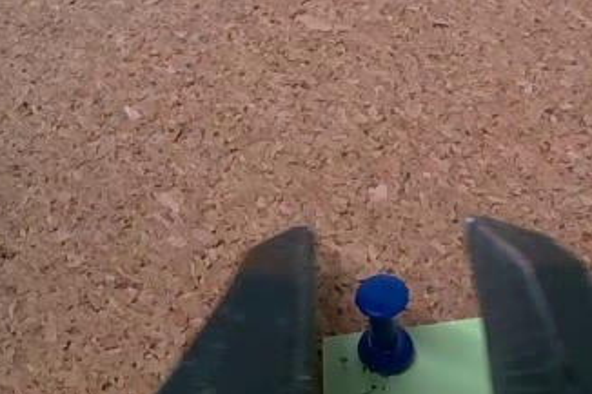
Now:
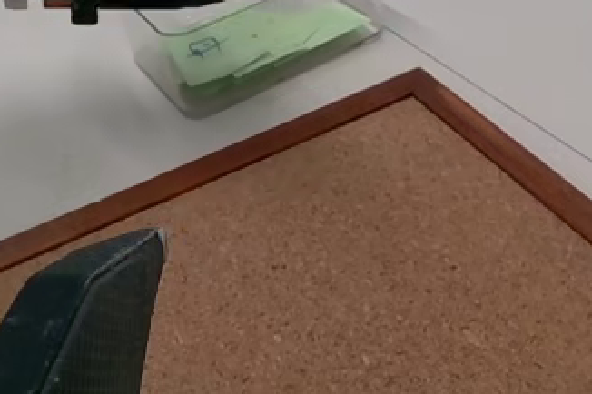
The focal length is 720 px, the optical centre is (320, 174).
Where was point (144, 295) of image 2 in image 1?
on the gripper
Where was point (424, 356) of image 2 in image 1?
[236, 75]
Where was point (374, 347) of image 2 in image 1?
[145, 90]
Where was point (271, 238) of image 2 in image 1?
out of view
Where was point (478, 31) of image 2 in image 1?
out of view
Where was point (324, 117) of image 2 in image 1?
out of view
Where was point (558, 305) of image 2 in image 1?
out of view
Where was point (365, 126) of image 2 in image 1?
out of view
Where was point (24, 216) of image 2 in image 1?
out of view
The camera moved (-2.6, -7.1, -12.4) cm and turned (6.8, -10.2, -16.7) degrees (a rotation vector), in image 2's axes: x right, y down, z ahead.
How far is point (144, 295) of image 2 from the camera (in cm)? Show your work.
In image 1: it moves with the camera, so can't triangulate
Estimated depth: about 9.4 cm
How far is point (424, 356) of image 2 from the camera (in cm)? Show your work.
In image 1: (236, 75)
Lens distortion: small
Without the rotation = (236, 75) rotated by (-6.8, 10.2, 16.7) degrees = (382, 159)
Shift in y = 159 - 356 = -197 px
Pixels from centre = 159 - 174 = -15 px
Depth = (focal length * move down - pixels from centre * move ahead) / shift = (720 * (-7.1) - (-15) * (-12.4)) / (-197) = (-5112 - 186) / (-197) = -5298 / (-197) = 26.9 cm
